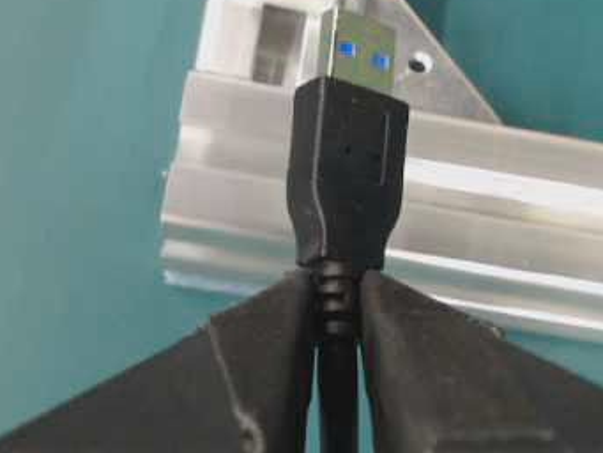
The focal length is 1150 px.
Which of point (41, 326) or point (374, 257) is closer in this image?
point (374, 257)

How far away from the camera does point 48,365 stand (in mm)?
215

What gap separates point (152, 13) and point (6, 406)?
0.288 feet

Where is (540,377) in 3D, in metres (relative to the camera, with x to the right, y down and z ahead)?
(0.021, 0.013, 0.099)

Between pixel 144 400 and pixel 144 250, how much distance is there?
0.439 ft

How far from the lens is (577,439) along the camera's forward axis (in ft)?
0.273

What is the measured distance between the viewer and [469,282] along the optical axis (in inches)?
8.19

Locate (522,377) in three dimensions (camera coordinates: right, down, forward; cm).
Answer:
(1.9, 1.3, 9.9)

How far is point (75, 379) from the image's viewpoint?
0.705 ft

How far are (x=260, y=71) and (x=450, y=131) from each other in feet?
0.120

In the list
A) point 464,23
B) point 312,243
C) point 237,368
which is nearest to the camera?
point 237,368

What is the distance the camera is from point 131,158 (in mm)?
232

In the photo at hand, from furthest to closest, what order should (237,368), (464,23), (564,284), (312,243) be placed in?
(464,23), (564,284), (312,243), (237,368)

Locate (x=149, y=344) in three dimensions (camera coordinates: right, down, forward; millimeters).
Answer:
(-29, 22, 219)

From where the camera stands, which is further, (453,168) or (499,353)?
(453,168)

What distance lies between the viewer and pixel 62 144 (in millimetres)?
232

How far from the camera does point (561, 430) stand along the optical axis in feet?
0.280

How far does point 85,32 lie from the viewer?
241 millimetres

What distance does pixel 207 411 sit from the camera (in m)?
0.092

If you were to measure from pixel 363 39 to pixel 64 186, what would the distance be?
83 millimetres

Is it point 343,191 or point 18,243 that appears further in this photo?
point 18,243

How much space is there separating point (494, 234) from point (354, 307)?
5.6cm
